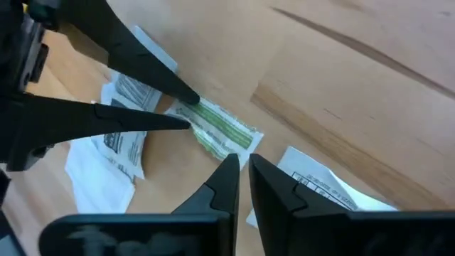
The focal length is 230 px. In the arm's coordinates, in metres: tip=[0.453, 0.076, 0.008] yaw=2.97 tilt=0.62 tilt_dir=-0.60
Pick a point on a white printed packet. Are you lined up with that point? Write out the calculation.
White printed packet: pixel (226, 137)
Going straight down, the gripper lands at: (260, 161)
Error right in the picture ~ -0.020 m
Error up in the picture ~ 0.011 m
Picture right, in the arm's axes = (cos(yaw), sin(yaw)) = (cos(2.97), sin(2.97)) = (-0.985, 0.171)
Picture up, in the arm's axes = (-sin(yaw), cos(yaw)) = (-0.171, -0.985)
Move = error right * picture right + error up * picture up = -0.020 * (-0.985, 0.171) + 0.011 * (-0.171, -0.985) = (0.018, -0.014) m
Target = tip + move = (0.453, 0.076) + (0.018, -0.014) = (0.471, 0.062) m
Distance to move = sqrt(0.018**2 + (-0.014)**2) = 0.023 m
Lined up (within 0.02 m)? 0.023 >= 0.02, so no
